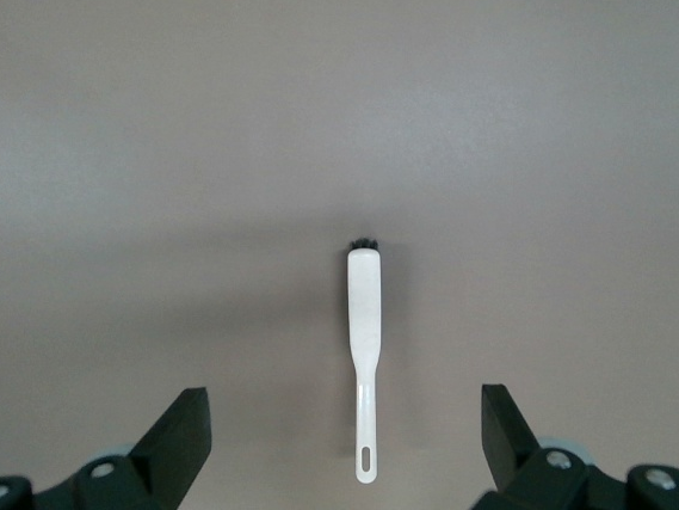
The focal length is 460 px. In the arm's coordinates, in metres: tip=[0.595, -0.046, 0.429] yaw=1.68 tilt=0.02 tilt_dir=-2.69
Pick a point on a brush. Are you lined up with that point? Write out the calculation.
Brush: pixel (364, 262)
Where the gripper would land: (366, 238)
Gap right in the image ~ -0.003 m
Gap up in the image ~ -0.023 m
Image right, in the arm's axes = (cos(yaw), sin(yaw)) = (cos(1.68), sin(1.68)) = (-0.109, 0.994)
Image up, in the arm's axes = (-sin(yaw), cos(yaw)) = (-0.994, -0.109)
Move = gap right * image right + gap up * image up = -0.003 * (-0.109, 0.994) + (-0.023) * (-0.994, -0.109) = (0.023, 0.000) m
Target = tip + move = (0.595, -0.046) + (0.023, 0.000) = (0.618, -0.046) m
Length of the move = sqrt(0.023**2 + 0.000**2) = 0.023 m
Lined up (within 0.02 m)? 0.023 >= 0.02, so no
